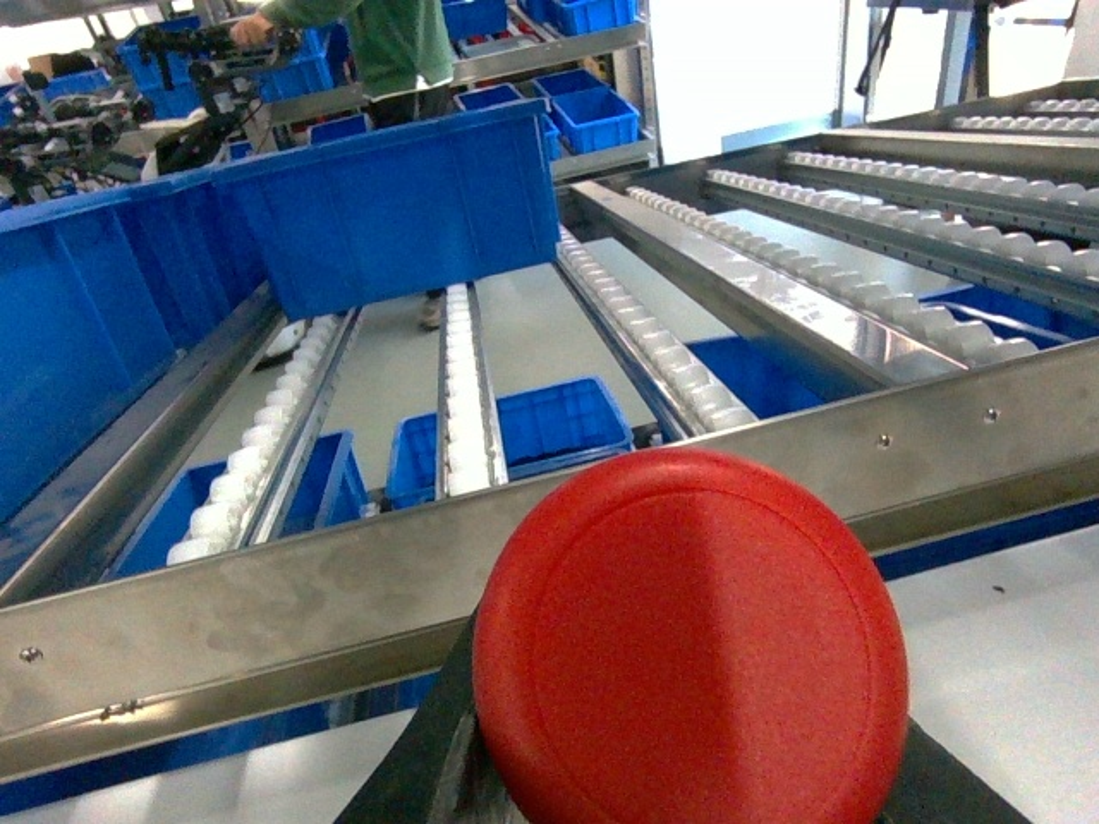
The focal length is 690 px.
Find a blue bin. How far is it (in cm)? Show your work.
Pixel: (418, 206)
Endpoints: (260, 242), (550, 180)
Size in the image = √((550 − 260)² + (242 − 180)²) = 297 px
True size ≈ 31.9 cm
Depth = focal length × true size ÷ size in the image = 690 × 31.9 ÷ 297 = 74.1 cm
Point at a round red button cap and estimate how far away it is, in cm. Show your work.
Pixel: (689, 648)
Endpoints: (476, 636), (900, 636)
Size in the image = 900 − 476 = 424 px
True size ≈ 4.0 cm
Depth = focal length × true size ÷ size in the image = 690 × 4.0 ÷ 424 = 6.5 cm
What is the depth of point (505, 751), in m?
0.063
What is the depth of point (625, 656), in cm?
6.3
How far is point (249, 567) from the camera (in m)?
0.302
